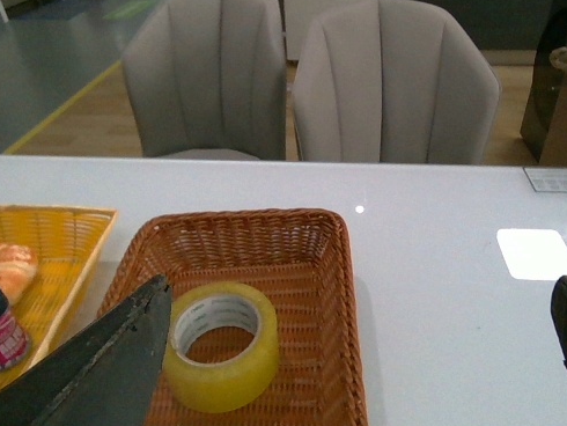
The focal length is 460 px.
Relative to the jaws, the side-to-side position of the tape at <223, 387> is 3.6 inches left.
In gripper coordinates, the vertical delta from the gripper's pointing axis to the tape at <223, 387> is 10.4 inches down.
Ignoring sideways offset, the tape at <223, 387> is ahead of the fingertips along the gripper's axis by 6.6 inches.
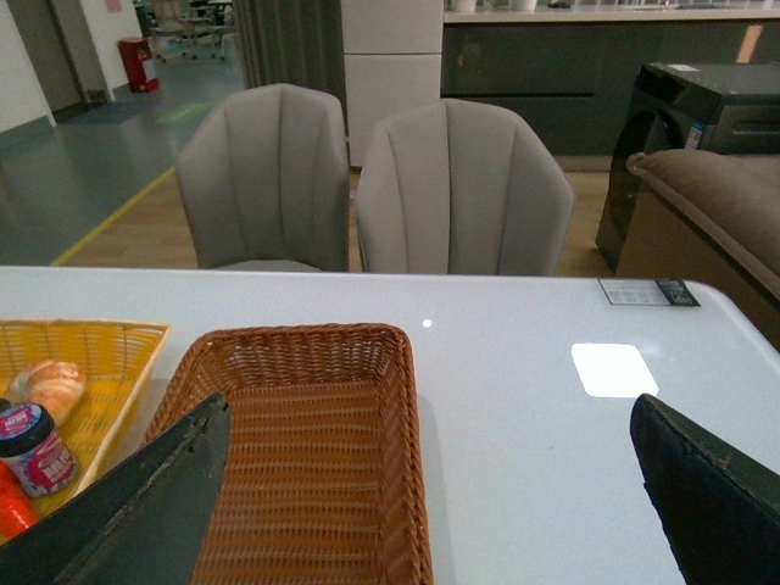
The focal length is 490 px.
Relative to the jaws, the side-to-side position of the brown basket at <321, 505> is 2.8 inches left.
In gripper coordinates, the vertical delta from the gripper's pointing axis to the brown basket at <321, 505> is 12.3 inches down.
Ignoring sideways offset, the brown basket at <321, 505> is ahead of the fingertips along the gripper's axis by 8.3 inches.
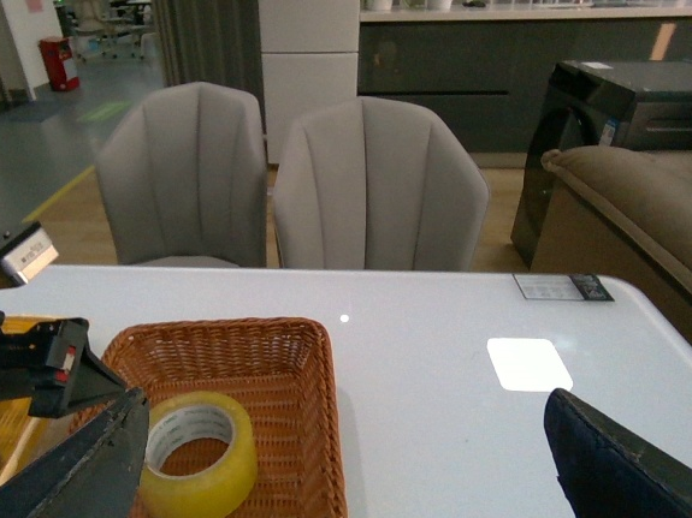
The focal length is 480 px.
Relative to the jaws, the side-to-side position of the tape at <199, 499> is 3.8 inches left.
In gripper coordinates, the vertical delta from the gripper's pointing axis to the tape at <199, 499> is 10.4 inches down.
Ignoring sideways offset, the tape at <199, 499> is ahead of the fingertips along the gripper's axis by 6.8 inches.
